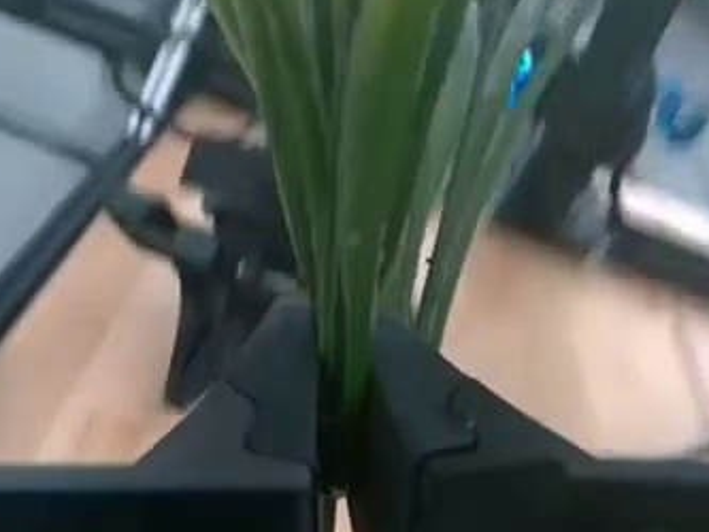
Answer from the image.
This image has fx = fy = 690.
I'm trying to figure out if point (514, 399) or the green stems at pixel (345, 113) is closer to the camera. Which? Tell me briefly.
the green stems at pixel (345, 113)
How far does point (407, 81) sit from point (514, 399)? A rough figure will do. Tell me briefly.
Approximately 45 cm.
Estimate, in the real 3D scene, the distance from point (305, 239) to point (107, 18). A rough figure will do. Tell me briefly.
Somewhere around 63 cm.
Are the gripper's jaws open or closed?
The jaws are closed around what they are holding.
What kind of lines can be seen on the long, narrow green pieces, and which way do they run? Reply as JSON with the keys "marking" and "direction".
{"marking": "fine streaks", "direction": "lengthwise"}
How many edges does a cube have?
A cube has 12 edges.
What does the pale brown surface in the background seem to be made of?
It seems to be made of wood or a wood-like material.
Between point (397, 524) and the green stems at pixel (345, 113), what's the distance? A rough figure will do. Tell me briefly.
They're about 5 cm apart.
